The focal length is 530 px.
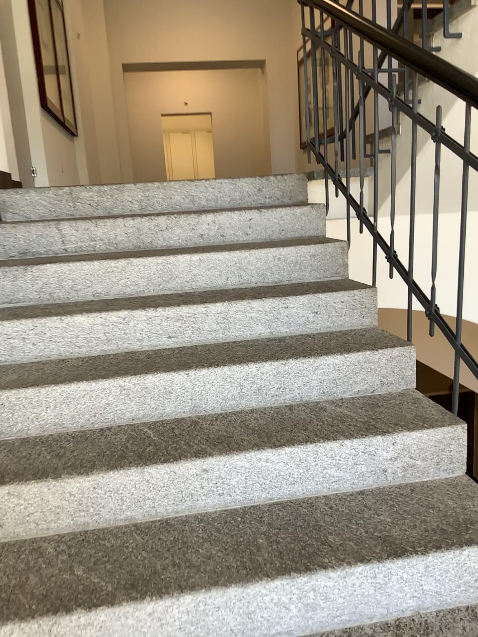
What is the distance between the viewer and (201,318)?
6.39 ft

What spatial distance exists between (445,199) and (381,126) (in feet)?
1.59

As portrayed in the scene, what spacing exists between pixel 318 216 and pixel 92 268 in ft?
3.54

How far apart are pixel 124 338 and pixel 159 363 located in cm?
24

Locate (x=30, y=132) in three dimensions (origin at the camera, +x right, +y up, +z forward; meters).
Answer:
(-1.37, 1.18, 3.49)

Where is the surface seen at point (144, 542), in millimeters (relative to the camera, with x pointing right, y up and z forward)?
(-230, -569, 1306)

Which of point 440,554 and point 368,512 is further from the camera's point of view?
point 368,512

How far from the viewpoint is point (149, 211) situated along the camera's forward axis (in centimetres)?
260

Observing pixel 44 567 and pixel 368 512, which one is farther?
pixel 368 512

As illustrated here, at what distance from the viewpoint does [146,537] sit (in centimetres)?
132

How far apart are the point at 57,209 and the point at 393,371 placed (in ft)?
5.85

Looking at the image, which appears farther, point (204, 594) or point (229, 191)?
point (229, 191)

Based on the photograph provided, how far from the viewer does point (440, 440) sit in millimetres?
1510

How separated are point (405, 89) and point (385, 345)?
3.28 feet

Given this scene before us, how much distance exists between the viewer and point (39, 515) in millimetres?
1359

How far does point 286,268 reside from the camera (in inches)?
88.7

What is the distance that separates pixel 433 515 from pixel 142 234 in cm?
168

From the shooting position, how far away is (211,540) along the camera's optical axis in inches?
51.1

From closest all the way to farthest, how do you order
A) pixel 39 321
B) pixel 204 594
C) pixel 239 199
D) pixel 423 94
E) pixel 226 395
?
pixel 204 594, pixel 226 395, pixel 39 321, pixel 423 94, pixel 239 199

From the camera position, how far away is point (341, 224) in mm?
2635

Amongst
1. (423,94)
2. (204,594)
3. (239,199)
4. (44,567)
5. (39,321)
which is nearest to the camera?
(204,594)

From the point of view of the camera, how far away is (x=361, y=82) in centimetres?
211

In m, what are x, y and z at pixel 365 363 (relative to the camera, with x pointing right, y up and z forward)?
(0.42, -0.17, 1.76)
